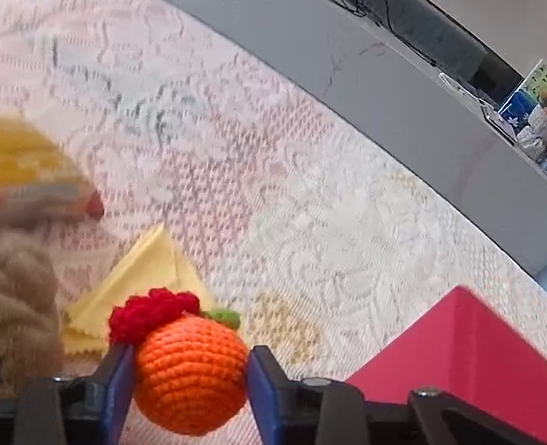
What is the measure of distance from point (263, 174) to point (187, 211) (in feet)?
0.301

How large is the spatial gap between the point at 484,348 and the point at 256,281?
0.166 m

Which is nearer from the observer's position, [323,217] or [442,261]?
[323,217]

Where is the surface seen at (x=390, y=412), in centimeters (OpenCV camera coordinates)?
(2.3, 3.5, 9.0)

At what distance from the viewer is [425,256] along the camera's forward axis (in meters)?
0.439

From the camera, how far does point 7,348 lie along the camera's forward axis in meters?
0.143

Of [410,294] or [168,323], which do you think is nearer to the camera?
[168,323]

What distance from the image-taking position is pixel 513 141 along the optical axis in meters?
1.606

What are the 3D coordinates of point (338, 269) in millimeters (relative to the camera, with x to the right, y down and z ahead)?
(46, 32, 355)

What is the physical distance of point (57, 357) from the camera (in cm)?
16.0

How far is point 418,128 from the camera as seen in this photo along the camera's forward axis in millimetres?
1637

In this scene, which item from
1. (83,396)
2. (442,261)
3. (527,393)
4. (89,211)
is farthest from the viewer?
(442,261)

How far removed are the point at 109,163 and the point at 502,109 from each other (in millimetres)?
1750

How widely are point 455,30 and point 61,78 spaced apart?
1677mm

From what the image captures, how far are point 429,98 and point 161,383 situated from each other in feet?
5.307

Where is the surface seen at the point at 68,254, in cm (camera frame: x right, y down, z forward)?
(-10.1, 1.6, 24.0)

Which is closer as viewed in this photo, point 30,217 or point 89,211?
point 30,217

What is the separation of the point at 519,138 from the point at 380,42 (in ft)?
1.977

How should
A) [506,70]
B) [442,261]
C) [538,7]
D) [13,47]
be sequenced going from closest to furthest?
[13,47], [442,261], [538,7], [506,70]

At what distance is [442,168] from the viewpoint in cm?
167.0

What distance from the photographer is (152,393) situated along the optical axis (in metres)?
0.123

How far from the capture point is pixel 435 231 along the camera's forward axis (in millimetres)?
488

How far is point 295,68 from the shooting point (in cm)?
167.2
